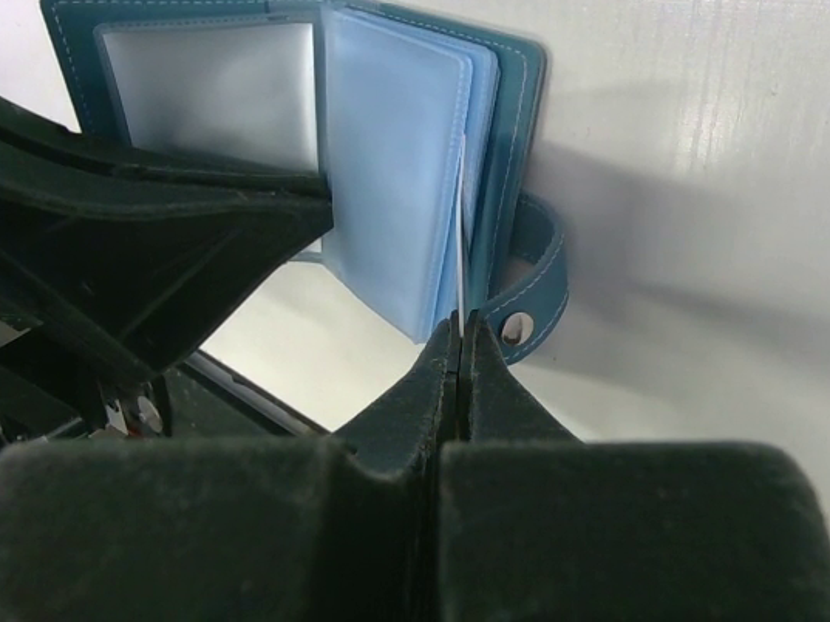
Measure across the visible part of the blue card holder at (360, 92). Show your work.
Actual size ≈ 14.3 cm
Edge pixels: (69, 85), (551, 210)
Size in the image = √((551 - 69)² + (210 - 85)²) = 498 px
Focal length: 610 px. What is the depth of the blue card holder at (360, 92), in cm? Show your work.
Depth = focal length · actual size / size in the image = 610 · 14.3 / 498 = 17.5 cm
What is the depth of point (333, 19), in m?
0.186
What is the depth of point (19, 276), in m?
0.146
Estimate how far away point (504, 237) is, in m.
0.180
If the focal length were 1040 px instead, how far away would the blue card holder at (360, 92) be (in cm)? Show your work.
Depth = focal length · actual size / size in the image = 1040 · 14.3 / 498 = 29.9 cm
